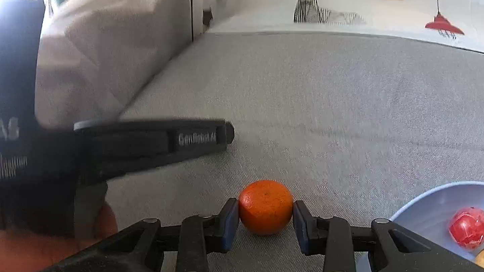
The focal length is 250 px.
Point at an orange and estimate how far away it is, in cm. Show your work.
Location: (265, 202)
Edges: (266, 180), (266, 234)
Size in pixels = 234 − 180 = 54 px
Actual size ≈ 3.0 cm
Distance from the camera = focal length × actual size ÷ size in pixels = 250 × 3.0 ÷ 54 = 13.9 cm
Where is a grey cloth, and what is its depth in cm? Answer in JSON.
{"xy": [361, 123], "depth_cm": 23.2}
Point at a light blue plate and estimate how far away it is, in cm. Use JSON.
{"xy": [426, 215], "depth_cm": 14.3}
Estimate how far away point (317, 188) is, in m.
0.196
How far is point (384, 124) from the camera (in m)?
0.226
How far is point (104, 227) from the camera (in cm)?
10.7
